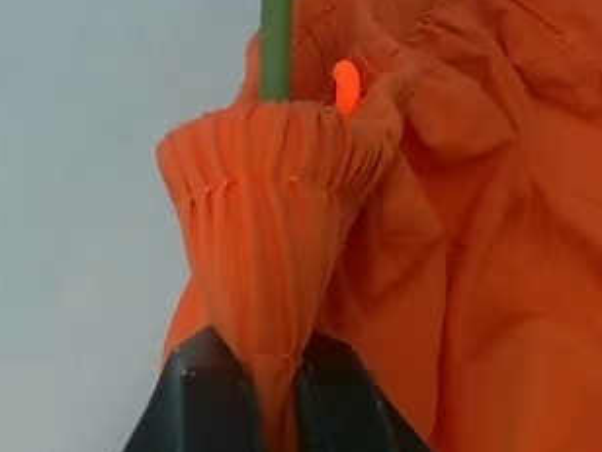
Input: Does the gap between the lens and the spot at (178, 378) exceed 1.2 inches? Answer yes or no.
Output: Yes.
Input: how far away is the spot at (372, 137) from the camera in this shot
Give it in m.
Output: Around 0.09 metres.
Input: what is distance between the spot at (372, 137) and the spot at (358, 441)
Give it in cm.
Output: Around 4 centimetres.
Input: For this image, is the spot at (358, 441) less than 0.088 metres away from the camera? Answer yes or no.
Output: Yes.
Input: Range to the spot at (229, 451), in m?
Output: Around 0.07 metres.
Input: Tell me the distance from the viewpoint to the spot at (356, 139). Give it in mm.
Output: Around 90 millimetres.
